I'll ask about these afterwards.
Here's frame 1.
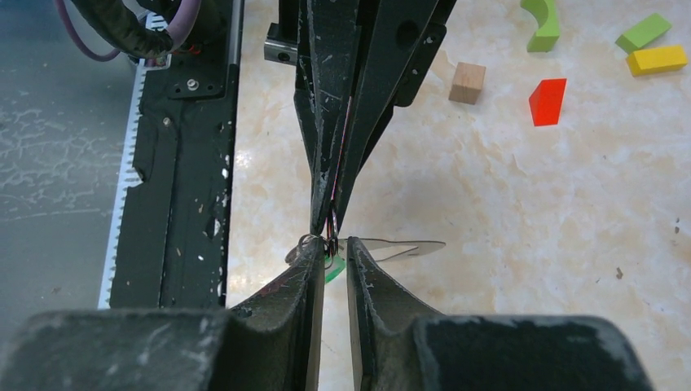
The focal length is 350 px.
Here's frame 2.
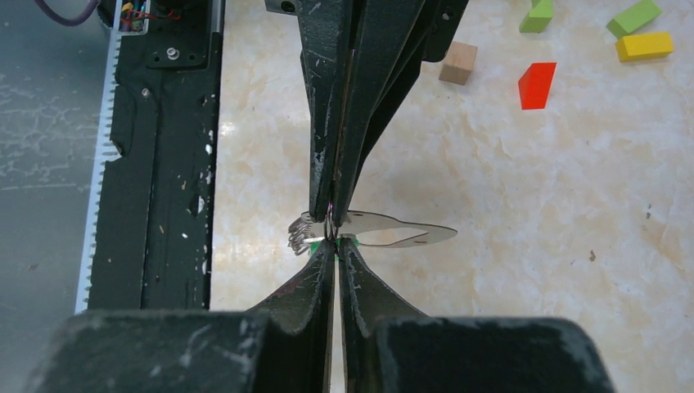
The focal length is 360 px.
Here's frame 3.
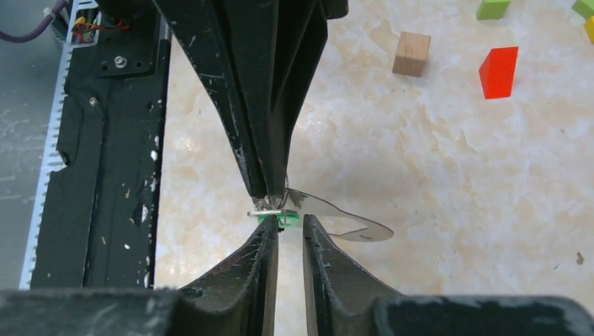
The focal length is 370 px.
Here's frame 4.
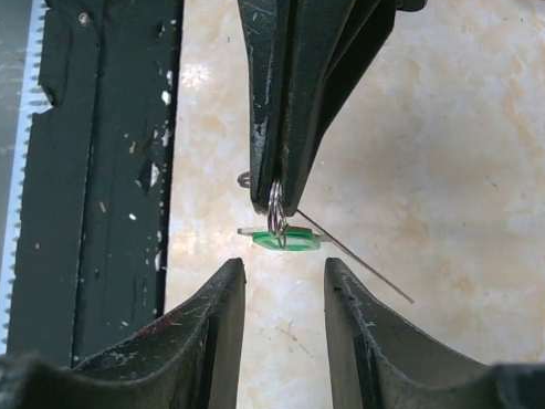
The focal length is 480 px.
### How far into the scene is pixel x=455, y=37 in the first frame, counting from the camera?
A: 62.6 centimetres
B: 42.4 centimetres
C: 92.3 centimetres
B

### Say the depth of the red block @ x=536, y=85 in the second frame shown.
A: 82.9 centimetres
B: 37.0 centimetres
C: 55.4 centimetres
B

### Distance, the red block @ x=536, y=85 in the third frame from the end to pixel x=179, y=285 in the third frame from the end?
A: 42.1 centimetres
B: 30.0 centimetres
A

